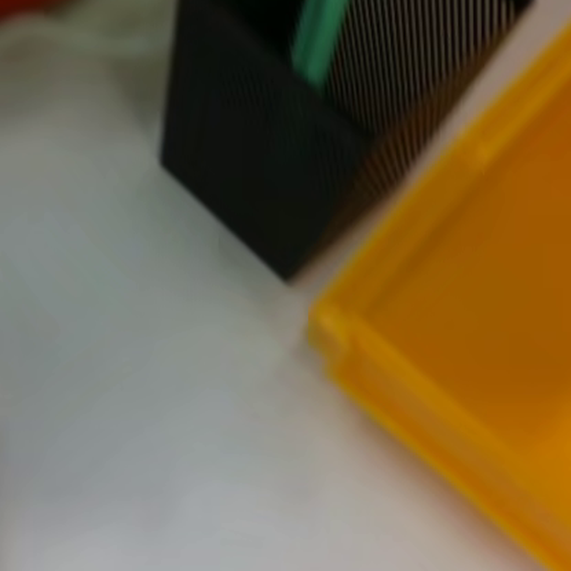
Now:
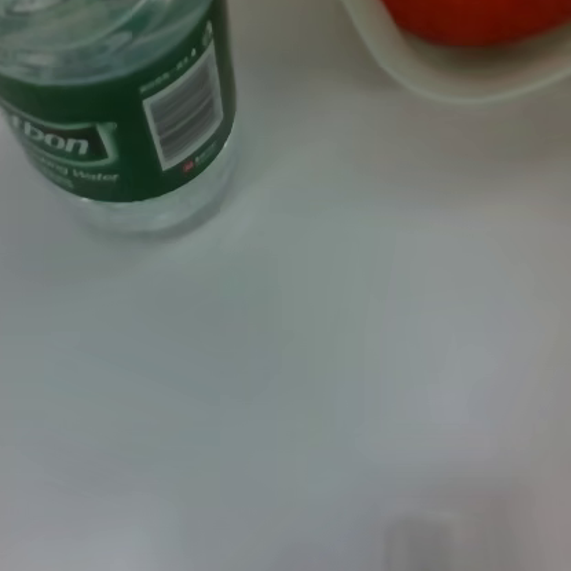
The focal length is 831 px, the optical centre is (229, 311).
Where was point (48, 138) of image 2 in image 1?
out of view
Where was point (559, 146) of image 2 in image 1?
[53, 88]
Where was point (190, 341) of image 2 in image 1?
out of view
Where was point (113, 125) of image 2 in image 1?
out of view
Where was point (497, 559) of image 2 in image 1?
[23, 387]
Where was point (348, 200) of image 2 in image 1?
out of view
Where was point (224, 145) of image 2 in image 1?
out of view
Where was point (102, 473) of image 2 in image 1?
out of view
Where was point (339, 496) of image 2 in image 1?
out of view
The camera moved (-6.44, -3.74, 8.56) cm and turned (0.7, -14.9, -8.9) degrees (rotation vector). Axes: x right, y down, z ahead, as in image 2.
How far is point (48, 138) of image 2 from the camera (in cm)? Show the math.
In image 1: out of view, so can't triangulate
Estimated depth ~ 18.6 cm
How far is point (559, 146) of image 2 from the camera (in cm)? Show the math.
In image 1: (53, 88)
Lens distortion: small
Corrected for the turn = (53, 88) rotated by (-0.7, 14.9, 8.9) degrees = (306, 95)
Shift in x = 306 - 559 = -253 px
Pixels from centre = 306 - 229 = 77 px
Depth = (focal length * move right - pixels from centre * move ahead) / shift = (831 * (-6.44) - 77 * 8.56) / (-253) = (-5351.64 - 659.12) / (-253) = -6010.76 / (-253) = 23.8 cm
